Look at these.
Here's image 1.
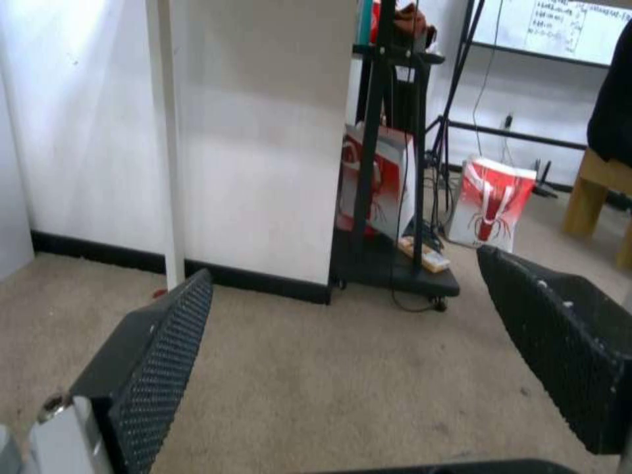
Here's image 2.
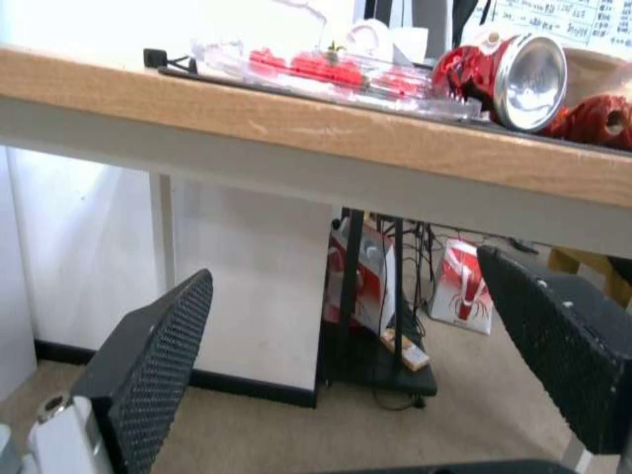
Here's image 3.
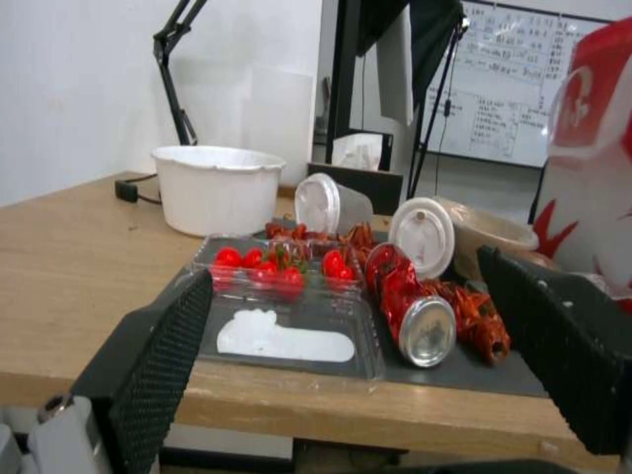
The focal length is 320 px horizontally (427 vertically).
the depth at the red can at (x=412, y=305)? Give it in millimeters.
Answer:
271 millimeters
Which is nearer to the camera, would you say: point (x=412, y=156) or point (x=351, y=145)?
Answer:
point (x=351, y=145)
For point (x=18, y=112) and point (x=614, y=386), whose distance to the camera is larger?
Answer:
point (x=18, y=112)
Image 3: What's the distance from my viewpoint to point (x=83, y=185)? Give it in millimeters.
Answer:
662 millimeters
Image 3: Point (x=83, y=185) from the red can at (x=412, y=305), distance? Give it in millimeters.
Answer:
705 millimeters
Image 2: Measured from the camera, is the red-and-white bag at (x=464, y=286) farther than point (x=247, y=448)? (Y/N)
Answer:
Y
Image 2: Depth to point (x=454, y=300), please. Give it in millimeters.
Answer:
1518 millimeters
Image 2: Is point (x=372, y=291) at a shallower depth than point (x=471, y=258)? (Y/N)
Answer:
Y
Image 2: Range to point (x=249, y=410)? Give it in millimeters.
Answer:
977 millimeters
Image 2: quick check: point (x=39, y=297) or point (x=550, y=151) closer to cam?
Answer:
point (x=550, y=151)
